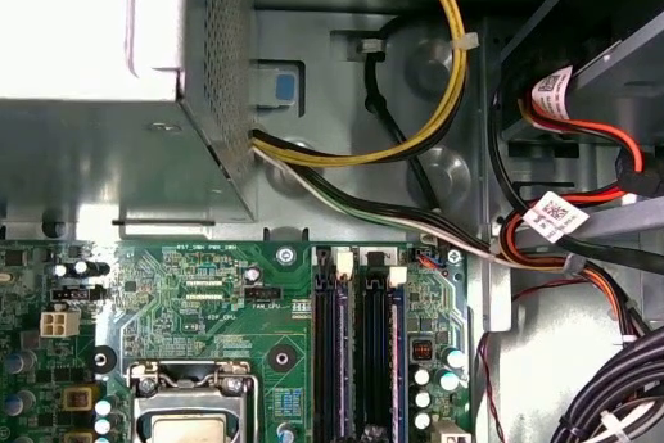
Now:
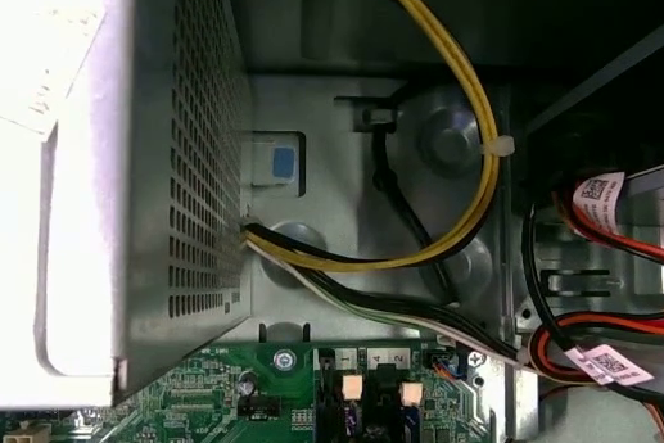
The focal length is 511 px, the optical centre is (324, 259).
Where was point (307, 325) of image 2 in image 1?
[306, 229]
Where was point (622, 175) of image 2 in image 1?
[570, 68]
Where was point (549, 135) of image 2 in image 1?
[518, 57]
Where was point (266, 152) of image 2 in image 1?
[269, 78]
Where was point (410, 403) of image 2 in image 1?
[396, 285]
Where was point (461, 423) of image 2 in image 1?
[442, 313]
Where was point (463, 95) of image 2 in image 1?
[444, 30]
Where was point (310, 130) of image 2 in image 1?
[308, 59]
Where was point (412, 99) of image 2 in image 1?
[400, 33]
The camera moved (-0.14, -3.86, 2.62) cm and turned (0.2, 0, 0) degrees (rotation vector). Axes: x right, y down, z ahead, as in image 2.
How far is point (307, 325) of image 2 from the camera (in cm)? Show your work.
Same point in image 1: (306, 229)
Lens distortion: small
With the camera's turn undone = (306, 229) rotated by (-0.2, 0, 0) degrees = (306, 231)
Shift in y = 231 - 325 = -94 px
Pixels from centre = 231 - 259 = -28 px
Depth = (focal length * move down - pixels from centre * move ahead) / shift = (511 * (-3.86) - (-28) * 2.62) / (-94) = (-1972.46 - (-73.36)) / (-94) = -1899.1 / (-94) = 20.2 cm
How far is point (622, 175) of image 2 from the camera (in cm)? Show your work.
Same point in image 1: (570, 68)
Lens distortion: small
With the camera's turn undone = (570, 68) rotated by (-0.2, 0, 0) degrees = (570, 70)
Shift in y = 70 - 175 = -105 px
Pixels from centre = 70 - 259 = -189 px
Depth = (focal length * move down - pixels from centre * move ahead) / shift = (511 * (-3.86) - (-189) * 2.62) / (-105) = (-1972.46 - (-495.18)) / (-105) = -1477.28 / (-105) = 14.1 cm
